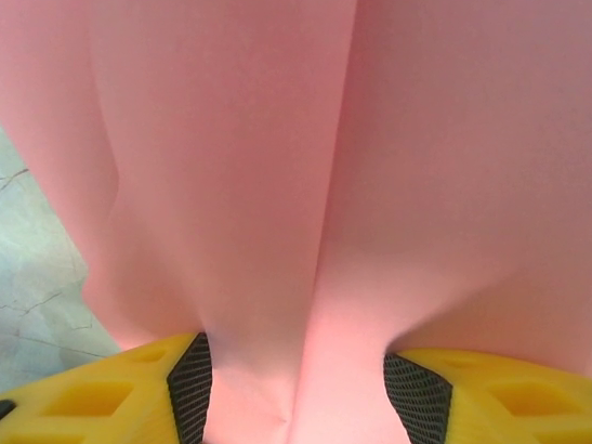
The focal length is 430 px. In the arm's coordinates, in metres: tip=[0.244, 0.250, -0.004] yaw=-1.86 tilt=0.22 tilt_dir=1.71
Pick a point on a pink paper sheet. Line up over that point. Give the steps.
Pink paper sheet: pixel (325, 148)
Spot straight below the gripper: (313, 335)
Gap right in the image ≈ 0.001 m
Gap up in the image ≈ 0.044 m
Image right, in the arm's axes = (cos(yaw), sin(yaw)) = (cos(-1.86), sin(-1.86)) = (-0.285, -0.958)
Image up, in the arm's axes = (-sin(yaw), cos(yaw)) = (0.958, -0.285)
Move = gap right × image right + gap up × image up = 0.001 × (-0.285, -0.958) + 0.044 × (0.958, -0.285) = (0.042, -0.013) m
New position = tip + move = (0.244, 0.250) + (0.042, -0.013) = (0.286, 0.237) m
Length of the move = √(0.042² + (-0.013)²) = 0.044 m
Already lined up (within 0.02 m)? 0.044 ≥ 0.02, so no
